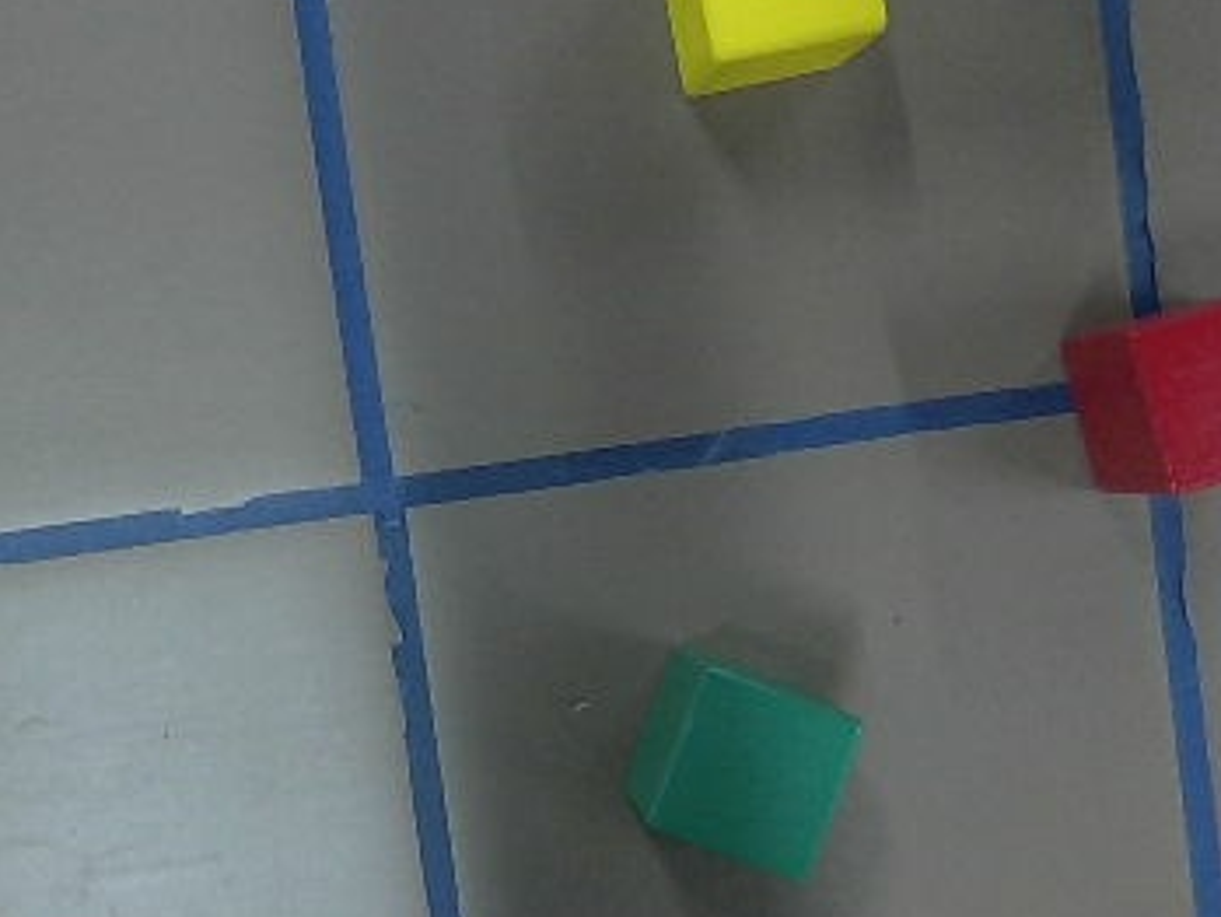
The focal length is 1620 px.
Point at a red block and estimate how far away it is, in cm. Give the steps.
Position in the image: (1205, 393)
Edge pixels: (1177, 314), (1220, 480)
Size in pixels = √((1220 - 1177)² + (480 - 314)²) = 171 px
True size ≈ 4.8 cm
Depth = focal length × true size / size in pixels = 1620 × 4.8 / 171 = 45.5 cm
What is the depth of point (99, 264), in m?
0.492
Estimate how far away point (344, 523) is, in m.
0.497
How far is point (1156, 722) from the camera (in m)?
0.504
